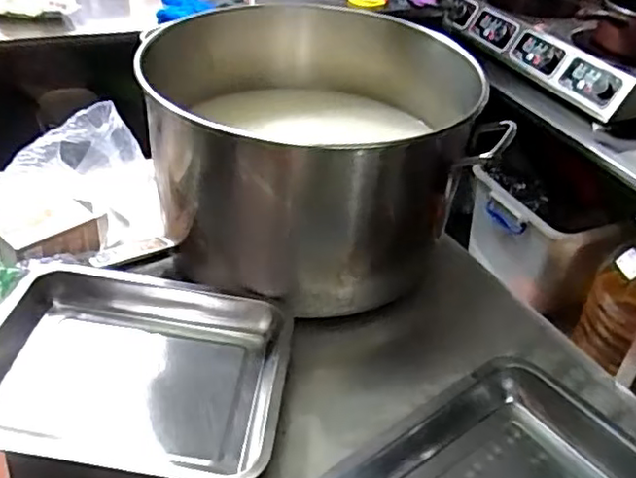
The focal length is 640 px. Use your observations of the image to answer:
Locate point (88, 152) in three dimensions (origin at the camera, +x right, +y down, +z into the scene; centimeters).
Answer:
(-29.5, -11.1, 82.3)

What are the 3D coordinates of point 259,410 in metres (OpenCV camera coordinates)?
(-0.059, 0.171, 0.652)

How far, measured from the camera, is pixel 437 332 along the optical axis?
76.3 centimetres

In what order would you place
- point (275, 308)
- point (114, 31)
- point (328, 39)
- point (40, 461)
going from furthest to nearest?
point (114, 31), point (328, 39), point (275, 308), point (40, 461)

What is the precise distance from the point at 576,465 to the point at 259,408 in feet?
1.02

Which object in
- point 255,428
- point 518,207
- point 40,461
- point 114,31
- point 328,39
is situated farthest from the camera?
point 518,207

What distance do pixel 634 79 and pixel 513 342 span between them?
3.289 ft

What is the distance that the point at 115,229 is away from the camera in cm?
80.7

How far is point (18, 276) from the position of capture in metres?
0.69

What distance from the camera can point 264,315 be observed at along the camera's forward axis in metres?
0.71

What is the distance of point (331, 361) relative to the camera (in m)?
0.70

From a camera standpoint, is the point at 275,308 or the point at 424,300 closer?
the point at 275,308

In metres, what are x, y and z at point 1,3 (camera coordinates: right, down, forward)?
(-0.697, -0.518, 1.397)

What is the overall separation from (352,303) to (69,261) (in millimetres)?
324

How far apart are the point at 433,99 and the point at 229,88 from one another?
313 millimetres

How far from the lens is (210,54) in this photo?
0.94m

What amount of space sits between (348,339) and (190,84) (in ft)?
1.60

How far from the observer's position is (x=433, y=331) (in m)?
0.76

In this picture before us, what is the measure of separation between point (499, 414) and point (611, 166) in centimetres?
108.3

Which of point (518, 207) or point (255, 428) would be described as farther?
point (518, 207)

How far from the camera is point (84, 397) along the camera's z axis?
2.087 ft

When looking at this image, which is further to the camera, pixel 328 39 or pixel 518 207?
pixel 518 207

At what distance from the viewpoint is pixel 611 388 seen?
707 millimetres
